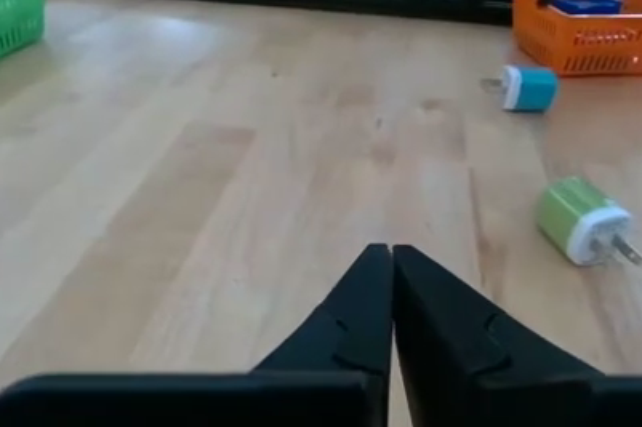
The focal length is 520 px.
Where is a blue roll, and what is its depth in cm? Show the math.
Pixel: (525, 87)
Opposite edges: (504, 87), (556, 91)
Apparent size = √((556 − 504)² + (91 − 87)²) = 52 px
True size ≈ 3.8 cm
Depth = focal length × true size ÷ apparent size = 520 × 3.8 ÷ 52 = 38.0 cm
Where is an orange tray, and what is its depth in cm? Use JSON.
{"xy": [615, 26], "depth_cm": 41.4}
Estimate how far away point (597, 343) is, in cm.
21.1
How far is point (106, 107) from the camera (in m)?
0.365
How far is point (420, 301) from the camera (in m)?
0.081
